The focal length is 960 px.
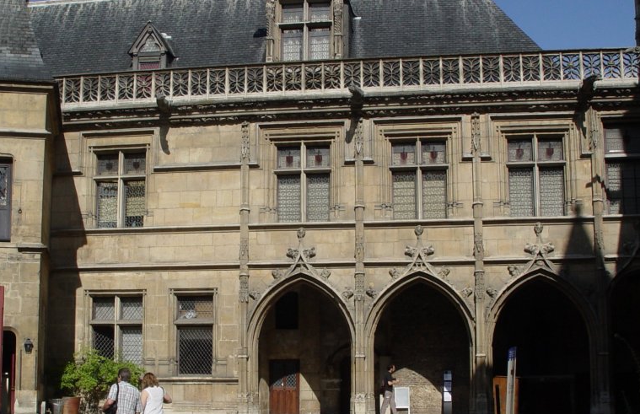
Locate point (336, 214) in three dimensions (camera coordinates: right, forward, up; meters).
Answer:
(0.37, 20.81, -0.16)

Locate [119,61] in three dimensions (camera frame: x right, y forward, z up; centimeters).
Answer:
(-498, 2399, 362)

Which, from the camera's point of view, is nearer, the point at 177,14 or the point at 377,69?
the point at 377,69

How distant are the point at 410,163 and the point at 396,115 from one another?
3.57 ft

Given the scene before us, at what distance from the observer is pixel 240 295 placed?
67.5 feet

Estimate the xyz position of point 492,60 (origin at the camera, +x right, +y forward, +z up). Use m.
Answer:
(3.75, 20.89, 3.19)

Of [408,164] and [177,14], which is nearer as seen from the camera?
[408,164]

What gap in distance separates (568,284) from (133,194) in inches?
383

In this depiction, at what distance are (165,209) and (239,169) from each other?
186cm

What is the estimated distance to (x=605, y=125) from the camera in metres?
20.7

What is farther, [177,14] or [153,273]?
[177,14]

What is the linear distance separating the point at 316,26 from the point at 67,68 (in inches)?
251

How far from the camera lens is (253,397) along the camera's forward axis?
20261mm

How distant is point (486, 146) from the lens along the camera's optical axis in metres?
20.7

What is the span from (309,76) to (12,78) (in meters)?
6.26

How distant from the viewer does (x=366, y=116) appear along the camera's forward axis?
2105cm

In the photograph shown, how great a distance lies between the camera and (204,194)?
21.2 m

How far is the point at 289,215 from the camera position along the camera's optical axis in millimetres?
21215

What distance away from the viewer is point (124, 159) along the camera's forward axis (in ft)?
71.8

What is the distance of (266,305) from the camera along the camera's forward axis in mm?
20607

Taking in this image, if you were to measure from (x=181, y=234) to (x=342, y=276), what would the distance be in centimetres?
367
